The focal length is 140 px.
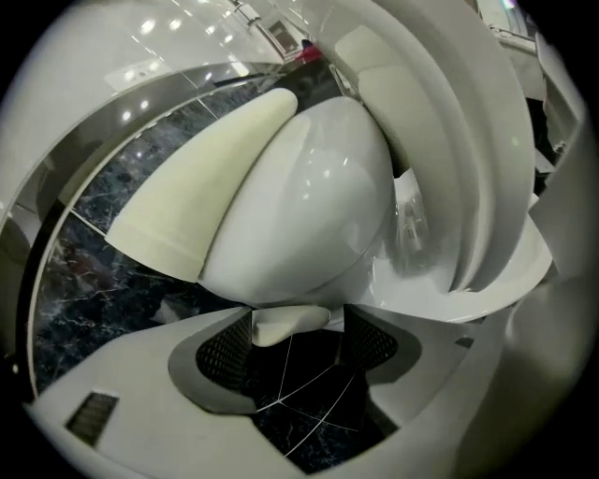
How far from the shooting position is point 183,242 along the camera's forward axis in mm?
83

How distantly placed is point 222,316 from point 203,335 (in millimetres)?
21

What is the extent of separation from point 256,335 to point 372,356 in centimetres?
6.8

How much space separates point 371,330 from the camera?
0.060 metres

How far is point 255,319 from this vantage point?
0.276ft

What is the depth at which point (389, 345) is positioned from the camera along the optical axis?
0.045 meters

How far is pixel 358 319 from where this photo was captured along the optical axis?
0.242ft

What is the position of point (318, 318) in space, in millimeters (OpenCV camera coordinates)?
(13, 51, 83)

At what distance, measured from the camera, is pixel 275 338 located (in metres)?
0.073

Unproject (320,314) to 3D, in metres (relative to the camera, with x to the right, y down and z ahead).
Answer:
(0.014, 0.049, 0.084)

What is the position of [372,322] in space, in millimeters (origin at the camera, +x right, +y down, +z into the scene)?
(38, 43, 62)

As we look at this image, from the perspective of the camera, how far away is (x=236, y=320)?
67mm

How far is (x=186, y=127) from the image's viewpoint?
0.133 m

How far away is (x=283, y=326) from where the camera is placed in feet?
0.245
